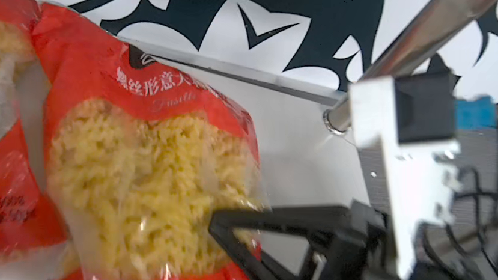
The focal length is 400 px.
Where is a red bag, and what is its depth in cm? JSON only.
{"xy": [152, 144], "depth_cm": 23.9}
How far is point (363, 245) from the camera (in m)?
0.198
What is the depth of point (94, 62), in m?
0.247
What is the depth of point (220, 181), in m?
0.250
